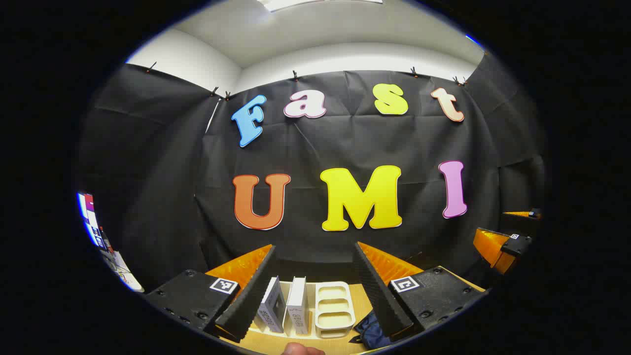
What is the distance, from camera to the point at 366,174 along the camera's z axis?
1.986 ft

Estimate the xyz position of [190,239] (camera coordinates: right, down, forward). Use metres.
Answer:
(-0.650, 0.354, 0.565)

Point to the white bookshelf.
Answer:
(334, 305)

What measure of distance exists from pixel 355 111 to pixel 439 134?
43.5 centimetres

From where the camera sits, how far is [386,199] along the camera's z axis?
578 mm

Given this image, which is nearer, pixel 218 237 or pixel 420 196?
pixel 420 196

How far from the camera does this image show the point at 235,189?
2.242 ft

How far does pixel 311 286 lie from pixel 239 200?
0.519 meters

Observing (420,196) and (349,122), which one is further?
(349,122)

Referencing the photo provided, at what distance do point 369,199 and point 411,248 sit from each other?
326 mm

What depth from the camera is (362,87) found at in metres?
0.685

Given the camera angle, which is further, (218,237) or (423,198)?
(218,237)

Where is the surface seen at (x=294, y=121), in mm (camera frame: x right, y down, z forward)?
(-101, -327, 717)

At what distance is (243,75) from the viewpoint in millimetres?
1313

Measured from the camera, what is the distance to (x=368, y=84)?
2.222 ft

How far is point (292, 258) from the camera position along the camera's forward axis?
600 millimetres

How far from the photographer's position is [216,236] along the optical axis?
649mm

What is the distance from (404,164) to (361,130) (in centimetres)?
25.8
